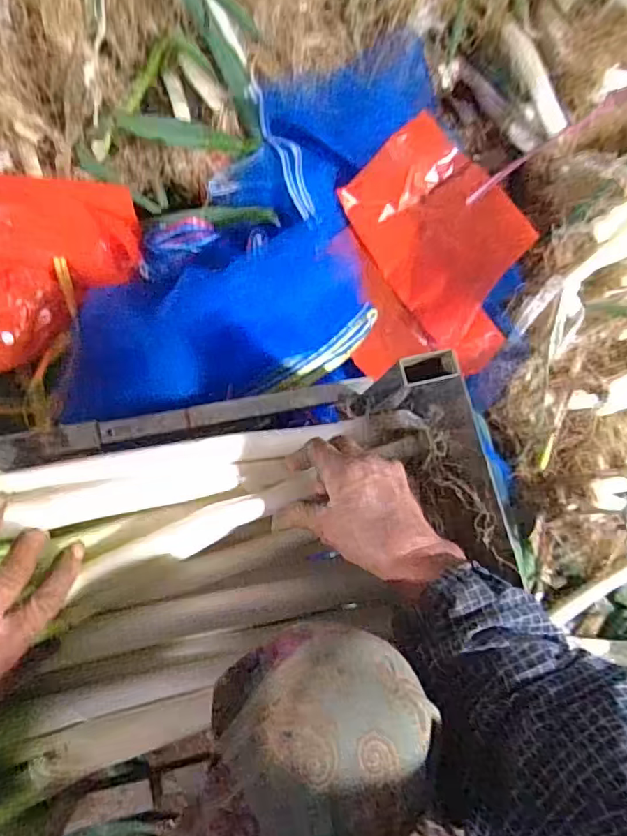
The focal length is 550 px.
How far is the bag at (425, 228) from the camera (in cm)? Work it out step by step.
Opposite edges: (423, 111), (423, 353)
True span ≈ 26.9 cm
Span in pixels = 353 − 111 = 242 px
Depth = focal length × true span / span in pixels = 550 × 26.9 / 242 = 61.1 cm
